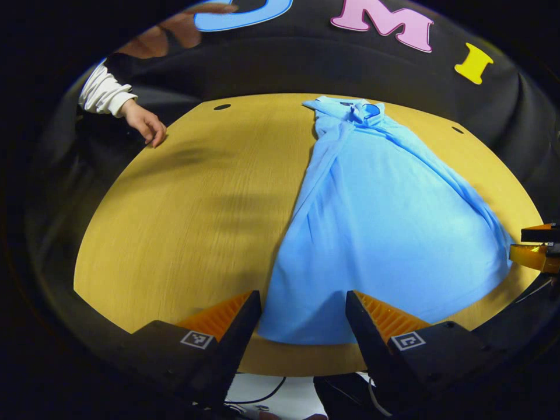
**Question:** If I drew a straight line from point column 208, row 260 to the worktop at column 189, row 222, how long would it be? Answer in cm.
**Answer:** 5.9

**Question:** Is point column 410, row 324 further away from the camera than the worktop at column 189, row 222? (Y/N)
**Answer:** N.

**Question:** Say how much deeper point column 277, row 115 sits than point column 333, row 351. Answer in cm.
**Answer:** 27.5

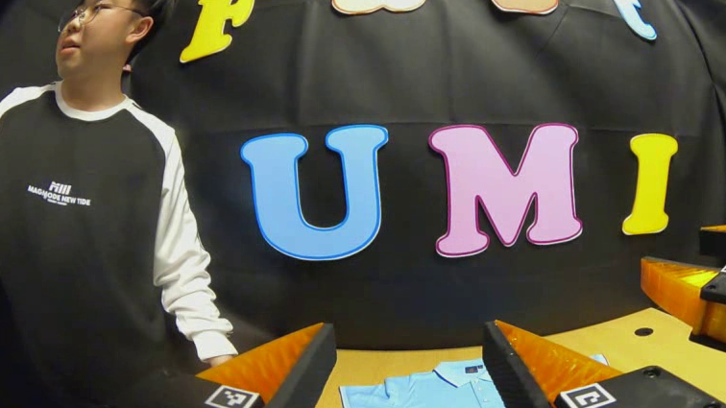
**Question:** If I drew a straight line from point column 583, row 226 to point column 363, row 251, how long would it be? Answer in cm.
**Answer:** 51.4

